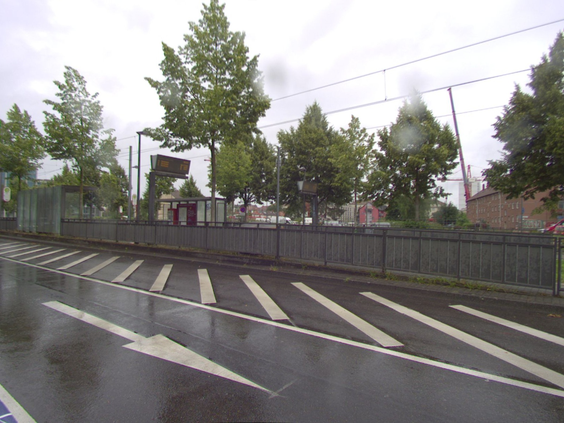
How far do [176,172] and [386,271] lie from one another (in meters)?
9.56

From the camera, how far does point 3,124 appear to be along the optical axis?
22509mm

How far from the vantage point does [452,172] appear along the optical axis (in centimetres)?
3021

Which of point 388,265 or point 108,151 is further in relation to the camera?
point 108,151

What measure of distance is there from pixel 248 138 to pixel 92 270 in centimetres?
643

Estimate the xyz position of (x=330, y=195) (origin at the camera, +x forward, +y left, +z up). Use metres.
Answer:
(35.53, -4.81, 1.53)

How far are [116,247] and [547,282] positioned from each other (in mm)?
13750

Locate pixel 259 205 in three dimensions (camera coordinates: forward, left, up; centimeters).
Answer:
(4308, 274, 73)

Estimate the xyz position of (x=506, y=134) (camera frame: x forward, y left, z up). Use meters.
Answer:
(26.10, -15.73, 5.30)

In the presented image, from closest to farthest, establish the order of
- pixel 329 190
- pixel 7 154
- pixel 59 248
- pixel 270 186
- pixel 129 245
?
pixel 129 245 < pixel 59 248 < pixel 7 154 < pixel 329 190 < pixel 270 186

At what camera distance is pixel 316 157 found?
32579 mm

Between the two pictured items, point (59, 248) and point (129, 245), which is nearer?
point (129, 245)

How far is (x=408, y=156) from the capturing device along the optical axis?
29998mm

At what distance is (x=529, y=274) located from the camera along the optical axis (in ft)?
20.9

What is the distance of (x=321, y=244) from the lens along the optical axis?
8.66 metres

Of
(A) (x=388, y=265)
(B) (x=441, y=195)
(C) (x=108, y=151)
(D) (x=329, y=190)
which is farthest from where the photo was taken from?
(D) (x=329, y=190)

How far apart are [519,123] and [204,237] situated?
24.3 metres

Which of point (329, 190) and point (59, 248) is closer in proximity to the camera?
point (59, 248)

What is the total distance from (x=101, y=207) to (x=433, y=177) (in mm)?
52674

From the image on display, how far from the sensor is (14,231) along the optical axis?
22.2m

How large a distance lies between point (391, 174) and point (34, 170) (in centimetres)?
2736

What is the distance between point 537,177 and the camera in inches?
993

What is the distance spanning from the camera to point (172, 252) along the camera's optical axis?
38.8 feet
